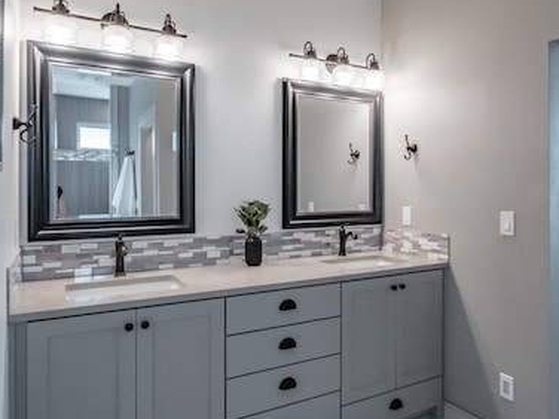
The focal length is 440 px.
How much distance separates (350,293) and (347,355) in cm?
32

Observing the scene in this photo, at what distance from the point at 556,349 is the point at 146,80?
2409mm

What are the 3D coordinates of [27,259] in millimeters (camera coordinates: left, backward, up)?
(1148, -2114, -221)

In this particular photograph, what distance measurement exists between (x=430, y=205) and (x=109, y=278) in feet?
6.02

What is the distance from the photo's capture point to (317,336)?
2207 mm

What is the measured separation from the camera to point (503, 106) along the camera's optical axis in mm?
2195

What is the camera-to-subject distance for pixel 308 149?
2.81 m

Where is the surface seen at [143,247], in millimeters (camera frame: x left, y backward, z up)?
(695, -2342, -189)

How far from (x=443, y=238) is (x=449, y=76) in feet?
3.12

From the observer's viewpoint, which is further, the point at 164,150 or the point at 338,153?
the point at 338,153

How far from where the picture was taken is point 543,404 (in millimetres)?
2072

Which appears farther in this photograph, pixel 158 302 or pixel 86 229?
pixel 86 229

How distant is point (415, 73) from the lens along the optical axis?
9.03 ft

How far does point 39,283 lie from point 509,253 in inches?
88.7

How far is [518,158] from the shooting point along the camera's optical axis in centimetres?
214

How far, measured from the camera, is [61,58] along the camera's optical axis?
2.12 m

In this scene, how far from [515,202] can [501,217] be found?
0.11m

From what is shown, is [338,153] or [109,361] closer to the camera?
[109,361]

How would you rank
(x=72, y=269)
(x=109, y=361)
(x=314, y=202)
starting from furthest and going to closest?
(x=314, y=202)
(x=72, y=269)
(x=109, y=361)

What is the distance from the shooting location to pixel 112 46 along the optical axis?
2.17 metres

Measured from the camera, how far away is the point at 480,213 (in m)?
2.34

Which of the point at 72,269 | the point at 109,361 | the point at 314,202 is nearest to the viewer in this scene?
the point at 109,361

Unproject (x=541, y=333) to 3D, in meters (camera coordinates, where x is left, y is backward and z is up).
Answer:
(-1.24, -2.08, -0.58)
